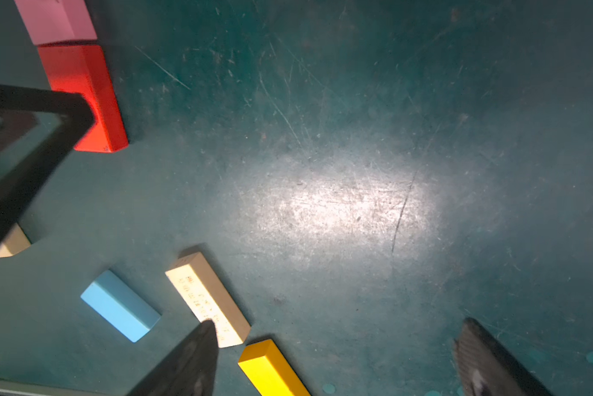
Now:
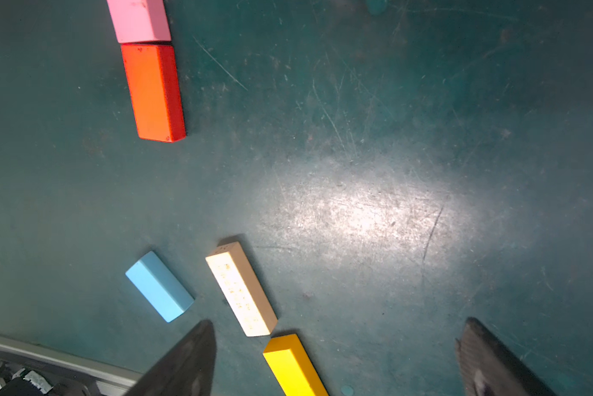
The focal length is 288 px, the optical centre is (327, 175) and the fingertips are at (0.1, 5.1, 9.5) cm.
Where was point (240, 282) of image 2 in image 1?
[205, 294]
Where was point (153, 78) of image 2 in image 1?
[81, 82]
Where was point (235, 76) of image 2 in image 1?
[174, 75]
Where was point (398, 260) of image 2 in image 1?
[367, 255]
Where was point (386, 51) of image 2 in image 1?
[334, 38]
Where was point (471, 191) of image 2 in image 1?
[434, 179]
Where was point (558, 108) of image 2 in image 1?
[513, 87]
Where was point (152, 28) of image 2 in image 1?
[72, 26]
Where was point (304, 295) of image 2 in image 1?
[276, 299]
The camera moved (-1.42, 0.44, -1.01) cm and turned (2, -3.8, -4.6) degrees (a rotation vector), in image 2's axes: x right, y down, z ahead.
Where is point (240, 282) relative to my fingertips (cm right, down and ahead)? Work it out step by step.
Match in image 1: (205, 294)
Lens distortion: small
Corrected for the turn = (205, 294) rotated by (-2, 3.8, 4.6) degrees = (216, 293)
Parallax in x = 216 − 240 = -24 px
Pixels from centre = 216 − 327 = -111 px
Depth = (focal length × move right − pixels from centre × move ahead) / parallax = (288 × (-1.42) − (-111) × (-1.01)) / (-24) = (-408.96 − 112.11) / (-24) = -521.07 / (-24) = 21.7 cm
Right of the camera ≈ -6.6 cm
Down from the camera ≈ 7.5 cm
Offset = (right, down, depth) − fingertips = (-6.6, 7.5, 21.7) − (0.1, 5.1, 9.5) = (-6.7, 2.4, 12.2) cm
Between the fingers? no
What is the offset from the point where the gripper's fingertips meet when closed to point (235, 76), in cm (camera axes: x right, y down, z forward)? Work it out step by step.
Match in image 1: (174, 75)
Lens distortion: small
Corrected for the turn = (174, 75) rotated by (-2, 3.8, 4.6) degrees = (207, 78)
Parallax in x = 207 − 235 = -28 px
Pixels from centre = 207 − 327 = -120 px
Depth = (focal length × move right − pixels from centre × move ahead) / parallax = (288 × (-1.42) − (-120) × (-1.01)) / (-28) = (-408.96 − 121.2) / (-28) = -530.16 / (-28) = 18.9 cm
Right of the camera ≈ -6.1 cm
Down from the camera ≈ -6.1 cm
Offset = (right, down, depth) − fingertips = (-6.1, -6.1, 18.9) − (0.1, 5.1, 9.5) = (-6.2, -11.2, 9.4) cm
Between the fingers? no
